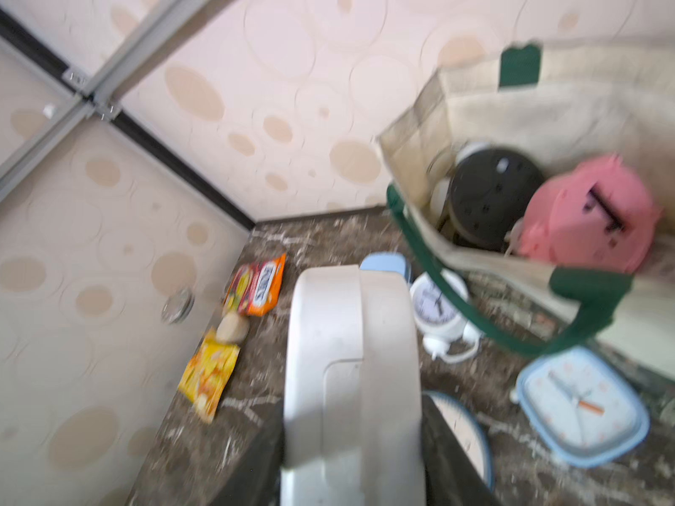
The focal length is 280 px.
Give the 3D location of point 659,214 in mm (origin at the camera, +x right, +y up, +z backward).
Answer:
(311, 34, -255)

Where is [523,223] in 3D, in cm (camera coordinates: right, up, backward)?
(19.1, 2.9, -28.0)

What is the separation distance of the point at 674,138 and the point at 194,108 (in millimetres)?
674

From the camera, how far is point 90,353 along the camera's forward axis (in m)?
0.60

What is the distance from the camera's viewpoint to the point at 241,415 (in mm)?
530

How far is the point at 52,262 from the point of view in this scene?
0.56m

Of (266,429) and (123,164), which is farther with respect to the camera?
(123,164)

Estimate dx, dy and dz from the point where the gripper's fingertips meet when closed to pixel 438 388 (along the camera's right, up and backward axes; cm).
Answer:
(13.0, -12.0, -27.9)

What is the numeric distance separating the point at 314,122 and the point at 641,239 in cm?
46.7

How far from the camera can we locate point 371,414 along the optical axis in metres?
0.08

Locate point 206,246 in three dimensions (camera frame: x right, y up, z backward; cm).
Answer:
(-35.3, 1.8, -78.8)

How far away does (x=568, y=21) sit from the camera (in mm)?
286

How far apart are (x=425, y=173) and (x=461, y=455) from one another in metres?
0.35

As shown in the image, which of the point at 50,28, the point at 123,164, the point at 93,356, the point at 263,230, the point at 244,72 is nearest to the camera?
the point at 244,72

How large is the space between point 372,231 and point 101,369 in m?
0.61

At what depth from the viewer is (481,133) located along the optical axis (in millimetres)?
356

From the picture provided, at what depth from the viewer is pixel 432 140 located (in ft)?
1.16

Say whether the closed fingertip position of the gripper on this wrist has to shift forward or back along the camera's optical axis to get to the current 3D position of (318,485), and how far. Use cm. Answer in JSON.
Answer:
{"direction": "back", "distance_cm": 2.3}

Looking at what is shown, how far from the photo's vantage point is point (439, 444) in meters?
0.07

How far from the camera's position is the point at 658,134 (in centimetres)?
22.9

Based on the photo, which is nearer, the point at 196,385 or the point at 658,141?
the point at 658,141

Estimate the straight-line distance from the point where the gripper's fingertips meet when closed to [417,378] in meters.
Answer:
0.03

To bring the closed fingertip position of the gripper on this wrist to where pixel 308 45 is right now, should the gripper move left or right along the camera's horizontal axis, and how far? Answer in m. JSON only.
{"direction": "left", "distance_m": 0.046}

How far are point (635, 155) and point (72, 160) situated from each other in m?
0.87

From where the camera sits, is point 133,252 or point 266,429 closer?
point 266,429

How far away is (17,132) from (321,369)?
2.405ft

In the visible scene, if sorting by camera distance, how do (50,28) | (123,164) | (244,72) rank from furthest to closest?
(123,164) → (50,28) → (244,72)
